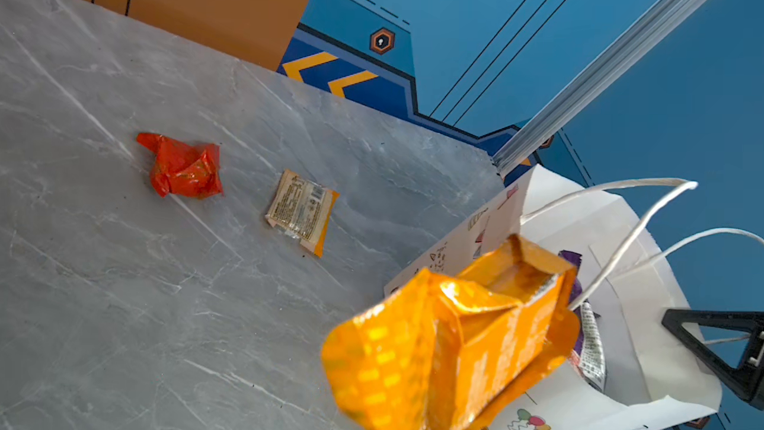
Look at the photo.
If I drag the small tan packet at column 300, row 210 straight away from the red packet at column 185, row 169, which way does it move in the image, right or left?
right
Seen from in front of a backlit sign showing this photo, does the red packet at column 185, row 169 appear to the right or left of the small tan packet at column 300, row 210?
left
